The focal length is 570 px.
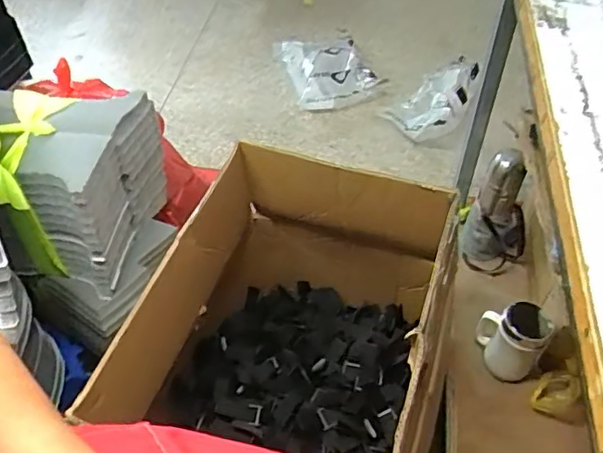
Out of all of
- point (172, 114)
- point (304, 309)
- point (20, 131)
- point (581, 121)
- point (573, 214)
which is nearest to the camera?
point (573, 214)

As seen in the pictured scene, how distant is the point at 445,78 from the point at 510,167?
83.5 centimetres

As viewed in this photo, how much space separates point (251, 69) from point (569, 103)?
143.0 cm

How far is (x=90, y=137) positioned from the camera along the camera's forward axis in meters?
0.805

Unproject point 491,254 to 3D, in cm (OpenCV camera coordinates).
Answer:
(38.5, 5.6, 114.8)

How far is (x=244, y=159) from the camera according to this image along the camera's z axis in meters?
0.870

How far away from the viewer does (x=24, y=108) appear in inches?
34.83

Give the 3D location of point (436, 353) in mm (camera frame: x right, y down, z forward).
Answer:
(182, 170, 762)

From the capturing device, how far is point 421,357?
0.634 metres

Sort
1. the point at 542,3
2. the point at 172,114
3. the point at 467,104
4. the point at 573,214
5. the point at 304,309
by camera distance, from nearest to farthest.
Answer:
the point at 573,214 → the point at 542,3 → the point at 304,309 → the point at 467,104 → the point at 172,114

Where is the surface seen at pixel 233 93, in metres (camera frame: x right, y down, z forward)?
(-0.214, -0.420, 1.785)

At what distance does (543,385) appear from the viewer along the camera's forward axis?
3.038ft

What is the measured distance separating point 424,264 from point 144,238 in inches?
18.66

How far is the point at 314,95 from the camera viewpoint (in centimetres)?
166.6

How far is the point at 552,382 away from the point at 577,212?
23.25 inches

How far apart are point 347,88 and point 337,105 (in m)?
0.061

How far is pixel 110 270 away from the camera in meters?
0.840

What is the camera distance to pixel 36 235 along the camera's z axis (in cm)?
82.9

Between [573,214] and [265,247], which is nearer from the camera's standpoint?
[573,214]

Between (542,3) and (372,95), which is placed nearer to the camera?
(542,3)

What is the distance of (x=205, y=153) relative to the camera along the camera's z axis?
161.1 cm

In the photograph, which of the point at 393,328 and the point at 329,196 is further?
the point at 393,328

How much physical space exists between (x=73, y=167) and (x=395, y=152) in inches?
39.96
